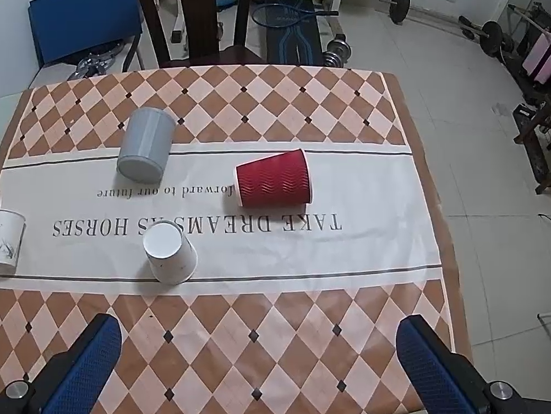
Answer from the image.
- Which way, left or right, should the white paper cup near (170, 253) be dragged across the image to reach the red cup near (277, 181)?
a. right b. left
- a.
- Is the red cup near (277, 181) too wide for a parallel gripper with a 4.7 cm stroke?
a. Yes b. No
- a.
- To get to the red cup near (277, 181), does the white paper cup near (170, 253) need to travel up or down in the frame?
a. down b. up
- b.
